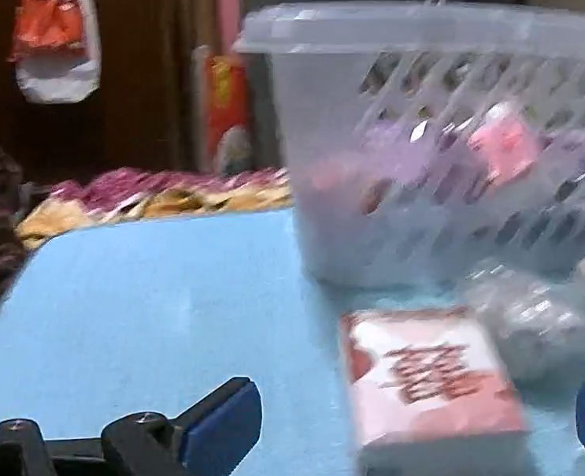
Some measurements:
Query: Depth check: which is nearer the camera, the red-and-white box at (434, 396) or pixel (231, 81)? Tell me briefly.
Result: That would be the red-and-white box at (434, 396).
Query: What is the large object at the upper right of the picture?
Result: A translucent plastic basket
Query: How far away from the viewer does the blue table at (142, 293) sit? Tell me briefly.
Result: 0.290 m.
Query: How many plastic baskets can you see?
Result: There is one plastic basket.
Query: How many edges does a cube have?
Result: A cube has twelve edges.
Query: Work out how far pixel (457, 271) is from the camera's viewpoint. Tell me briefly.
Result: Maybe 0.273 m.
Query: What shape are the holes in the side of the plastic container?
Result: Slanted, diamond-like slots
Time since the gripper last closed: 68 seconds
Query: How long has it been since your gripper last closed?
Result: It has been 68 seconds since my gripper last closed.
